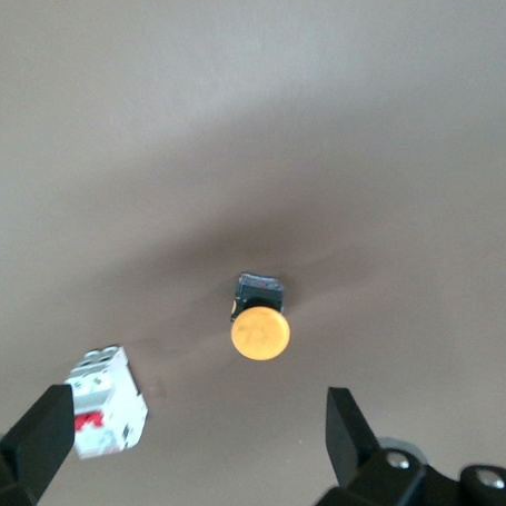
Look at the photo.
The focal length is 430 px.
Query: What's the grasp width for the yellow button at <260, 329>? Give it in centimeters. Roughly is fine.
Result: About 4 centimetres
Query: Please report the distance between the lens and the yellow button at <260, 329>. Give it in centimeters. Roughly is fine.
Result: About 29 centimetres
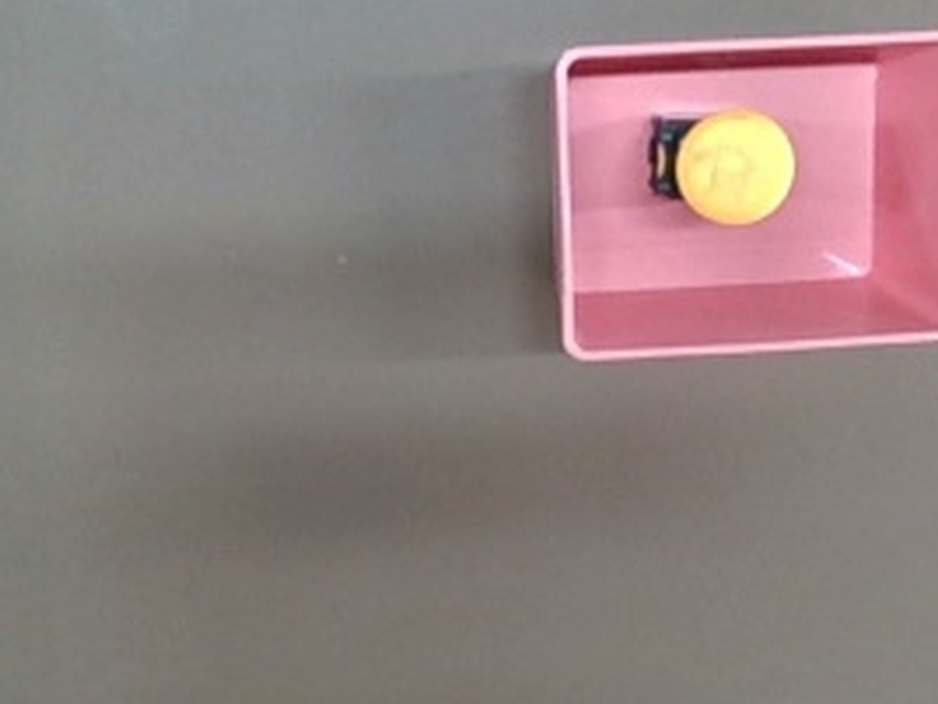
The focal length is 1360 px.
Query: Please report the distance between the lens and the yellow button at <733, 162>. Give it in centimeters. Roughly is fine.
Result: About 45 centimetres
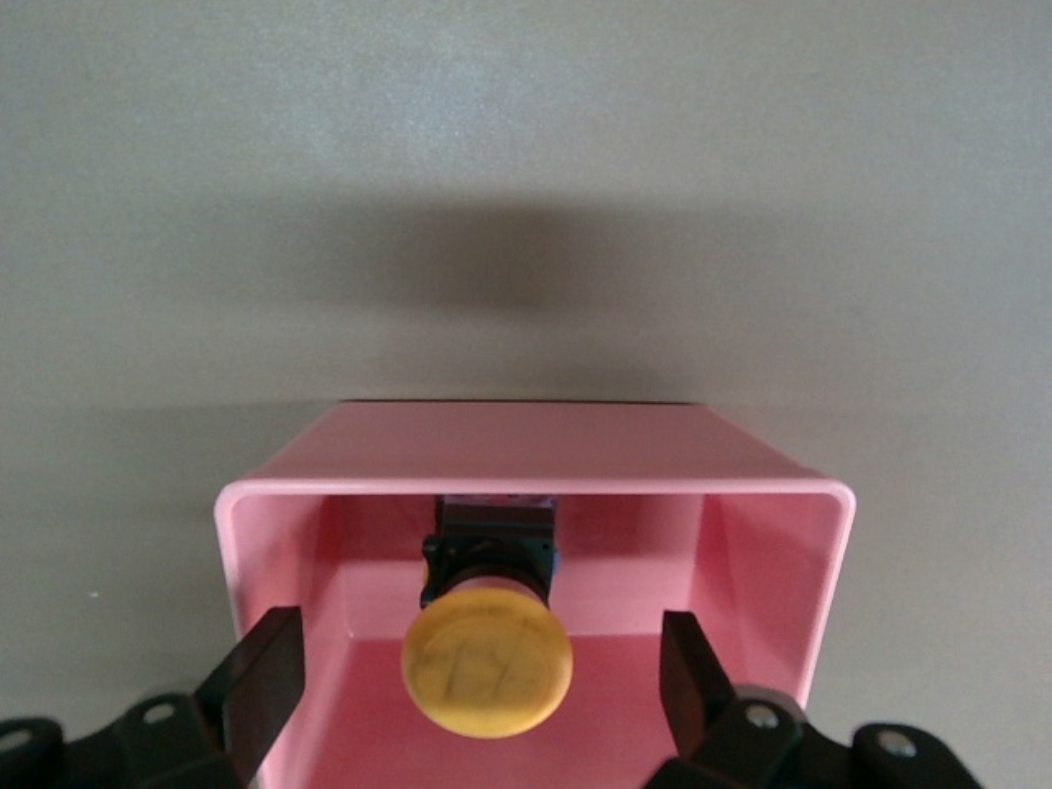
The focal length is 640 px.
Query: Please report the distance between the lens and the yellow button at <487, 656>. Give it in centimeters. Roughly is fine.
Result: About 14 centimetres
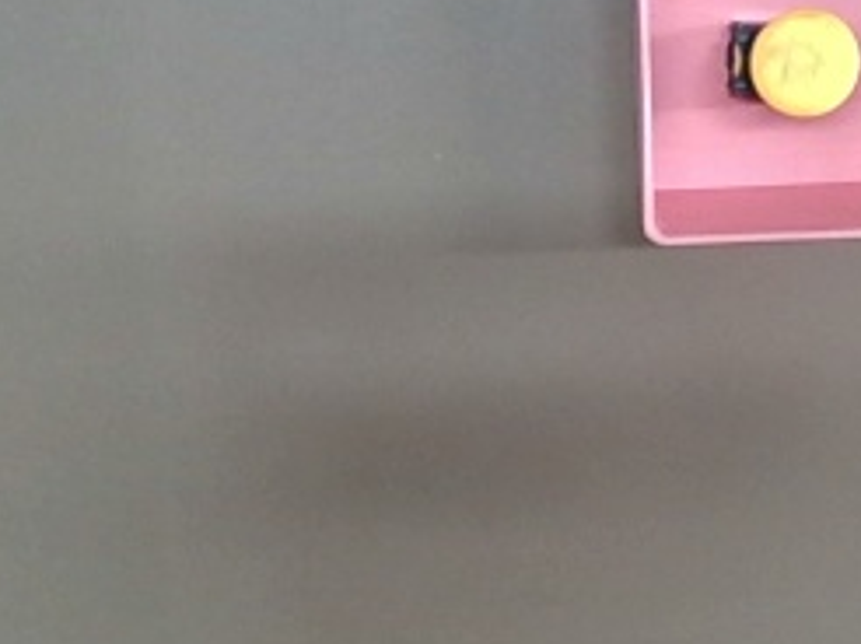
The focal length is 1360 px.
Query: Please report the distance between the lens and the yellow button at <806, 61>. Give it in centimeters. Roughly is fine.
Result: About 48 centimetres
